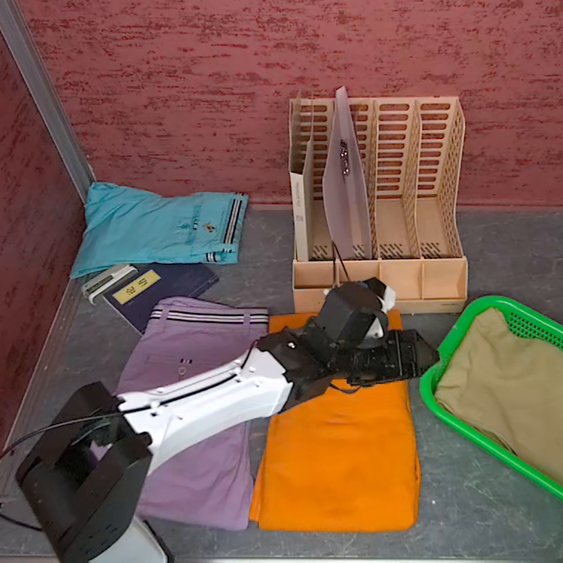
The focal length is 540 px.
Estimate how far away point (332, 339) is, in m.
0.638
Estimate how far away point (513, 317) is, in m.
0.962
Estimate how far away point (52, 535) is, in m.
0.441
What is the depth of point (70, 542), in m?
0.431
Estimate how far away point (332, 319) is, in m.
0.641
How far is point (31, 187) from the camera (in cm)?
101.1
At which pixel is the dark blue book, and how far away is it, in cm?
(136, 302), 105.3 cm
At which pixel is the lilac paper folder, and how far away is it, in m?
(347, 212), 1.201 m
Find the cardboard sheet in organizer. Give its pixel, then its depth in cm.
(300, 182), 86.4 cm
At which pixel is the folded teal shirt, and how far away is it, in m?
(124, 227), 1.155 m
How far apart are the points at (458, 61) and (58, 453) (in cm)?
87.1
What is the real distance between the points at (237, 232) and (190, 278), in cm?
15.0
